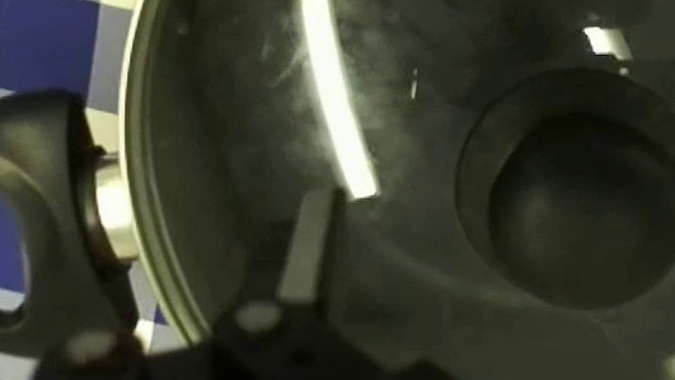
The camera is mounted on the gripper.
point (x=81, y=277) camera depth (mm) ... 291
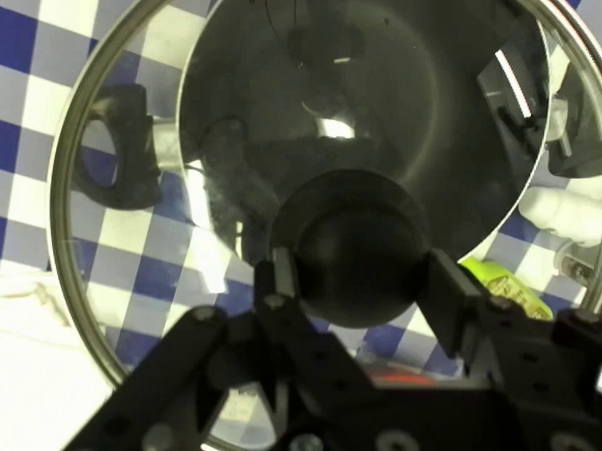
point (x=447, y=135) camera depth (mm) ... 232
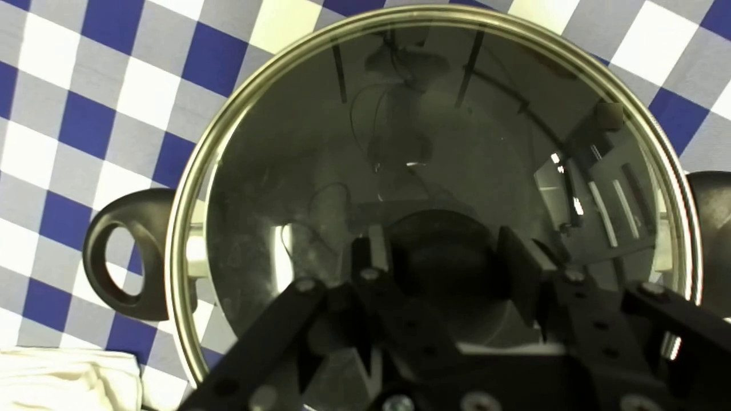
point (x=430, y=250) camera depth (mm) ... 156
